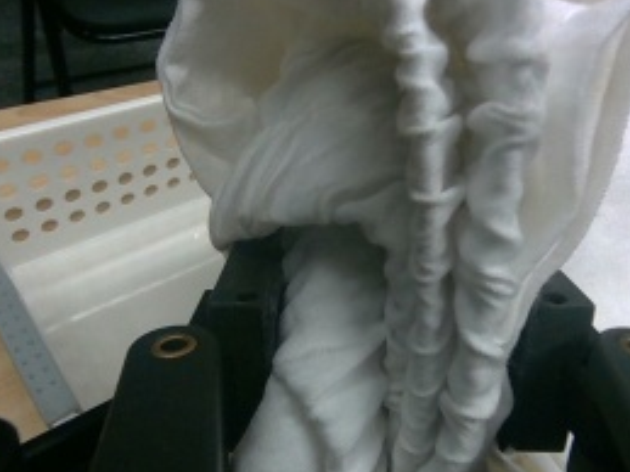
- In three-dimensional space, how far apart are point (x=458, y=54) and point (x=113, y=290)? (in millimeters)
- 269 mm
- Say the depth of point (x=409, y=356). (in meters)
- 0.075 m
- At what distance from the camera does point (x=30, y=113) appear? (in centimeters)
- 36.6 cm
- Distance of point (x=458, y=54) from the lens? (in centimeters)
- 6.3 cm
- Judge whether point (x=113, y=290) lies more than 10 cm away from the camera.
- yep
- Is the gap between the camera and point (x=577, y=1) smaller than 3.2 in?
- yep
